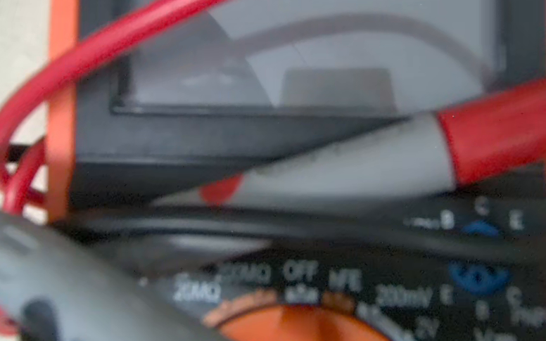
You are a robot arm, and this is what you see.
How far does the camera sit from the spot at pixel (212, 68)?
7.0 centimeters

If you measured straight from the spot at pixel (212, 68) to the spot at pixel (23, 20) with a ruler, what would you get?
11.2 centimeters

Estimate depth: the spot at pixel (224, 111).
7.0 centimeters

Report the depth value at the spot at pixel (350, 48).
6.8 centimeters

